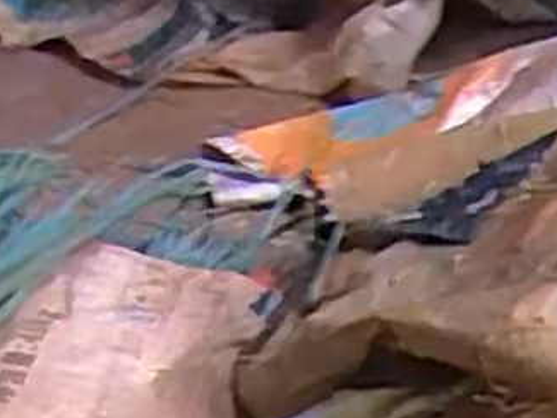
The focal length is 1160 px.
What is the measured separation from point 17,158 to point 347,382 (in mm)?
530

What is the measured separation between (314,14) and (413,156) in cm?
139.9

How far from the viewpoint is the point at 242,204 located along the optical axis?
1449 mm

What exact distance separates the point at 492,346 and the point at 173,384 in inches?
12.10

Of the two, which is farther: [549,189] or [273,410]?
[549,189]

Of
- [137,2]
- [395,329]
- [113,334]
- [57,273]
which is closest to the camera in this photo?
[395,329]

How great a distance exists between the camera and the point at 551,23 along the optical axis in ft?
6.263

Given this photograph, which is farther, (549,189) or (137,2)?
(137,2)

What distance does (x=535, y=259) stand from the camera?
779mm

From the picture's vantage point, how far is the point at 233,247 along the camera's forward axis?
127.3 centimetres

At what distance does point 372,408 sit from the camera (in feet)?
2.325

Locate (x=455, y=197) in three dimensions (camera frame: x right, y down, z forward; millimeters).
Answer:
(139, -9, 929)

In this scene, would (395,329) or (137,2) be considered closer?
(395,329)

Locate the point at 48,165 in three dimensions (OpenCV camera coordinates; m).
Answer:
(-0.253, -0.048, 1.262)

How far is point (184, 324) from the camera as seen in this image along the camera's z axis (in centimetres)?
94.2

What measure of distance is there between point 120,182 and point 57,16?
746 mm

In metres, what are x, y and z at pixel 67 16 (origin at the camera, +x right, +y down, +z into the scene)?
(-0.351, -0.322, 1.902)

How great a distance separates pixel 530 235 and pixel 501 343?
19.7 cm

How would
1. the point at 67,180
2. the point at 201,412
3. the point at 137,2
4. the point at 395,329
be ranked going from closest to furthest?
the point at 395,329
the point at 201,412
the point at 67,180
the point at 137,2

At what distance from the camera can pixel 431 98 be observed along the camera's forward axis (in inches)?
62.37

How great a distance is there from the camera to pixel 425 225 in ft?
3.002

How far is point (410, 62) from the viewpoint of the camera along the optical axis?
73.30 inches

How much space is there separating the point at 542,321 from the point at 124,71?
1.412 m
